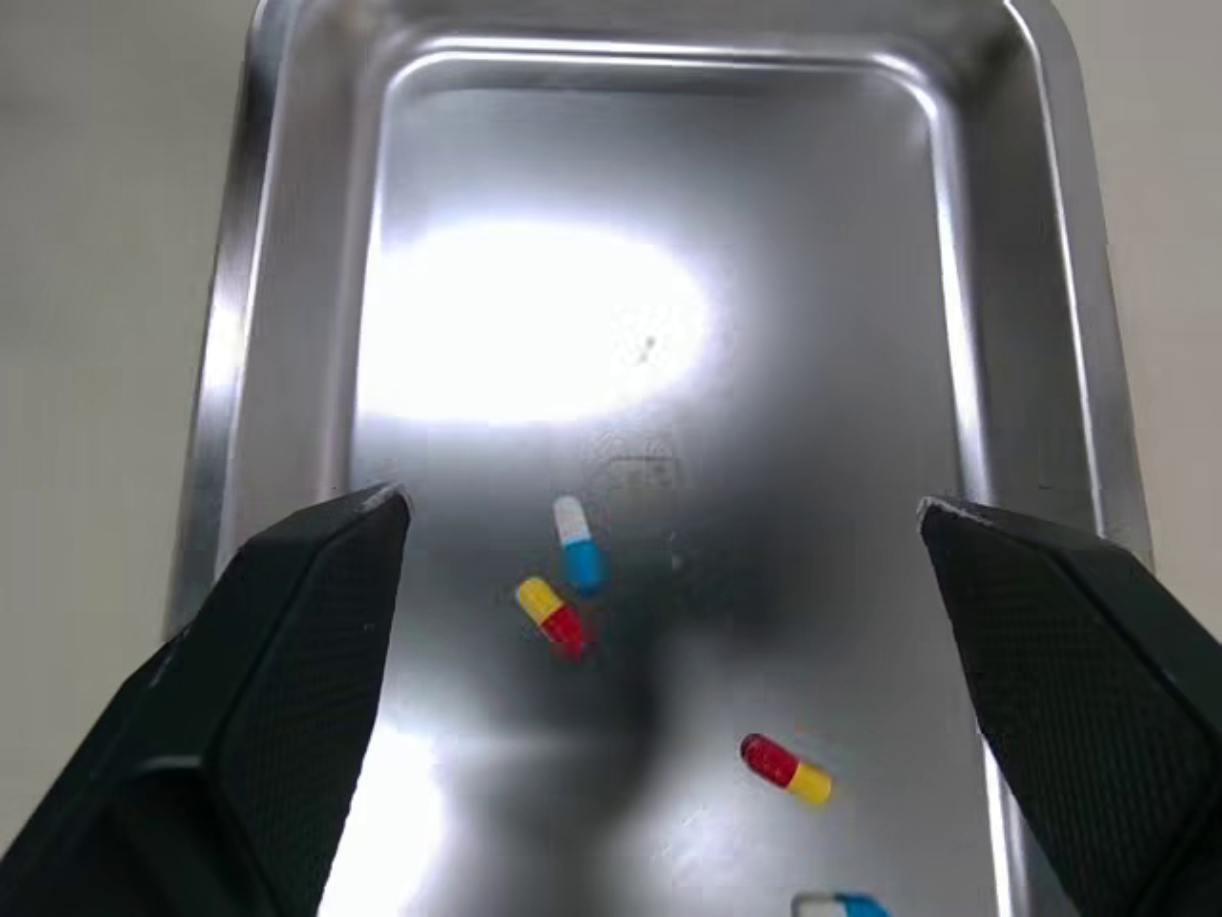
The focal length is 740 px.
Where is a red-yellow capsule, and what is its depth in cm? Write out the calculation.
Location: (541, 602)
Edge pixels: (524, 581), (583, 650)
Size in pixels = √((583 − 524)² + (650 − 581)²) = 91 px
Real size ≈ 2.2 cm
Distance from the camera = focal length × real size ÷ size in pixels = 740 × 2.2 ÷ 91 = 17.9 cm
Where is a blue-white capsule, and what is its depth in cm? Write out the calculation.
Location: (583, 562)
Edge pixels: (569, 496), (589, 595)
Size in pixels = √((589 − 569)² + (595 − 496)²) = 101 px
Real size ≈ 2.5 cm
Distance from the camera = focal length × real size ÷ size in pixels = 740 × 2.5 ÷ 101 = 18.3 cm
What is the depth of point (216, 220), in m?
0.195
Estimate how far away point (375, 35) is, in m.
0.200
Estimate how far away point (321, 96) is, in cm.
19.0
